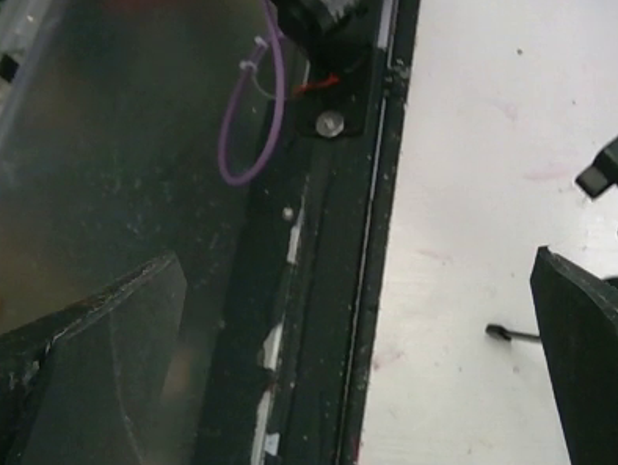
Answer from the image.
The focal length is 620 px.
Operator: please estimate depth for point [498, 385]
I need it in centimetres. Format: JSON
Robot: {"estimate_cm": 47.1}
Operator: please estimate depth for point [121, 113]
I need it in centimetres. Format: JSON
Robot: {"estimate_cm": 73.7}
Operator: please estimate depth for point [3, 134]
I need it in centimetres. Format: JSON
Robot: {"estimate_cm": 79.9}
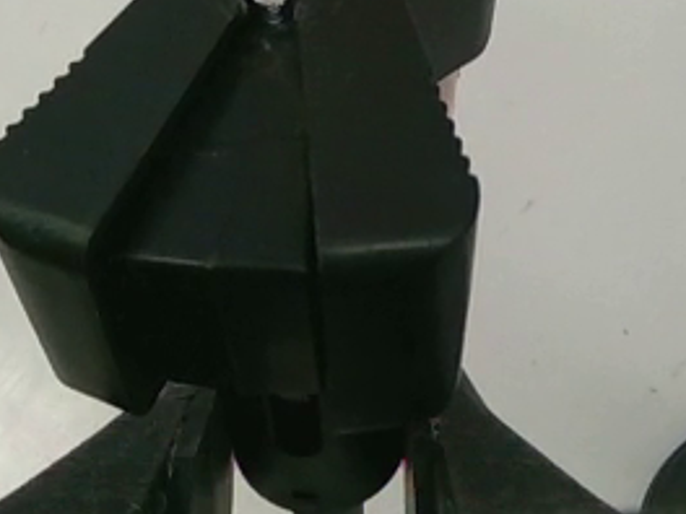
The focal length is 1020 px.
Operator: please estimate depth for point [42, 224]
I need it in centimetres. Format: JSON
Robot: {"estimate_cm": 7.5}
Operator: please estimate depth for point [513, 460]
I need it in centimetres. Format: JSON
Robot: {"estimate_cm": 9.4}
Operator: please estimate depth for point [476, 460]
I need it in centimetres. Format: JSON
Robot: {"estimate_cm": 9.4}
